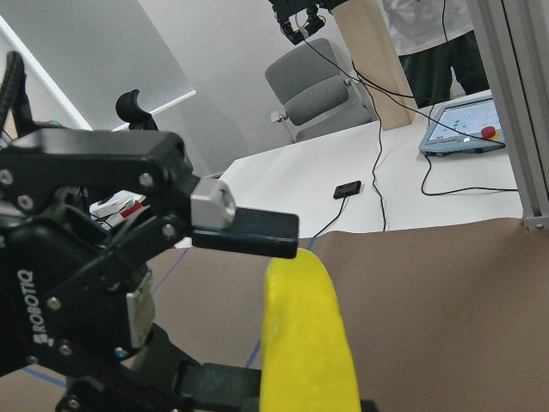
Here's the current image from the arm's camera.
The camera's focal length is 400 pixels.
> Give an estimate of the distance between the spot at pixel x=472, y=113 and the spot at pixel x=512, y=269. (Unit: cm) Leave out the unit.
62.4
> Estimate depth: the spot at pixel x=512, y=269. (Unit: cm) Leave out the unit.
51.0
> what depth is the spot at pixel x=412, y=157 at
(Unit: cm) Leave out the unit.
104.5
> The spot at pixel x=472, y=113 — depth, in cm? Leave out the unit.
100.8
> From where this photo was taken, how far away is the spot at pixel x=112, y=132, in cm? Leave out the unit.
15.7
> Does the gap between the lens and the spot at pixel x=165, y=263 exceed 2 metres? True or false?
False.
